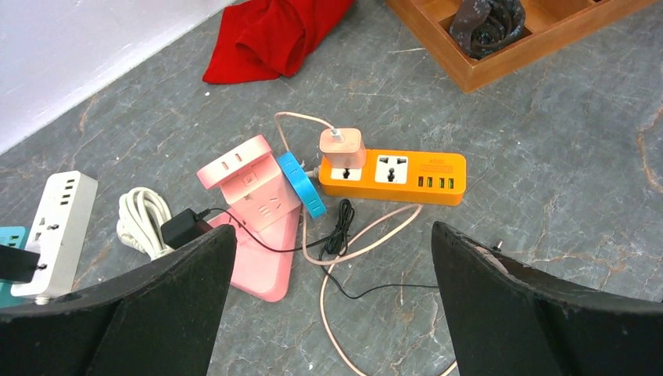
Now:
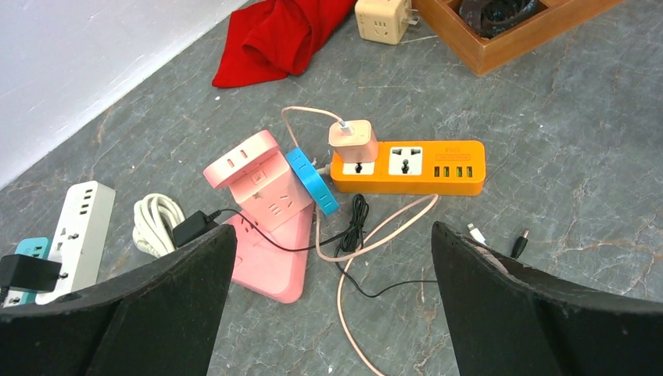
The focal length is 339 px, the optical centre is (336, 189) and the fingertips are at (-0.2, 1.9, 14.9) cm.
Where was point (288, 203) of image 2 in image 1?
[277, 205]
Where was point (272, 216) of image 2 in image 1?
[261, 217]
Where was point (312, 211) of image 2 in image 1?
[299, 212]
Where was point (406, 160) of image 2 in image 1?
[392, 168]
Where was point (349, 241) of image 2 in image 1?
[334, 244]
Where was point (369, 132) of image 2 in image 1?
[358, 140]
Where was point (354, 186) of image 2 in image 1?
[341, 190]
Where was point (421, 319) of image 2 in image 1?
[399, 321]
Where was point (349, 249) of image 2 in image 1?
[333, 251]
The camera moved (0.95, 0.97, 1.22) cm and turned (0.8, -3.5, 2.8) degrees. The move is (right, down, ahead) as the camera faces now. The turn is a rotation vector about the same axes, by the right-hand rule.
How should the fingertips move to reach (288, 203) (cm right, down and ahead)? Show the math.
Match in image 1: (277, 205)
Lens distortion: small
With the camera's turn undone = (277, 205) rotated by (-0.8, 3.5, -2.8) degrees = (299, 212)
Parallax in x = 299 − 288 = 11 px
Pixels from centre = 299 − 336 = -37 px
Depth = (focal length × move right − pixels from centre × move ahead) / parallax = (339 × 0.95 − (-37) × 1.22) / 11 = (322.05 − (-45.14)) / 11 = 367.19 / 11 = 33.4 cm
Right of the camera = (x − centre x) × depth / focal length = (288 − 336) × 33.4 / 339 = -4.7 cm
Down from the camera = (y − centre y) × depth / focal length = (203 − 189) × 33.4 / 339 = 1.4 cm
From the fingertips = (right, down, depth) − fingertips = (-4.7, 1.4, 33.4) − (-0.2, 1.9, 14.9) = (-4.5, -0.5, 18.5) cm
Between the fingers? no
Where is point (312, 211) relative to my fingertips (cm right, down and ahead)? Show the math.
Match in image 1: (299, 212)
Lens distortion: small
With the camera's turn undone = (299, 212) rotated by (-0.8, 3.5, -2.8) degrees = (321, 218)
Parallax in x = 321 − 312 = 9 px, too small to triangulate
Depth ≈ 37.0 cm
Right of the camera = (x − centre x) × depth / focal length = (312 − 336) × 37.0 / 339 = -2.6 cm
Down from the camera = (y − centre y) × depth / focal length = (211 − 189) × 37.0 / 339 = 2.4 cm
From the fingertips = (right, down, depth) − fingertips = (-2.6, 2.4, 37.0) − (-0.2, 1.9, 14.9) = (-2.4, 0.5, 22.1) cm
Between the fingers? no
